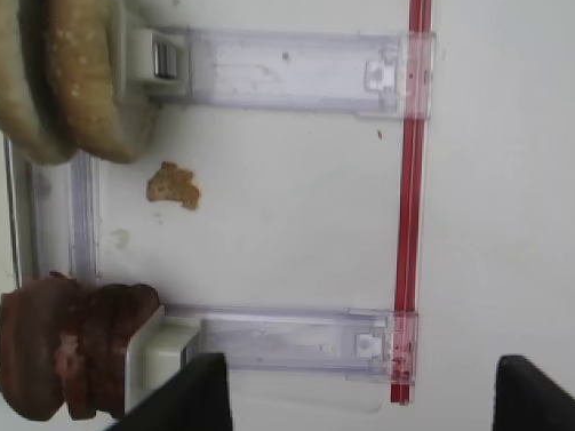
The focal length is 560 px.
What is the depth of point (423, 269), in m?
0.287
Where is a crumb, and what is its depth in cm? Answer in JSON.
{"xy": [170, 184], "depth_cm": 27.9}
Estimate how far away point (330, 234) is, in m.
0.284
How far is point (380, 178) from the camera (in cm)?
27.9
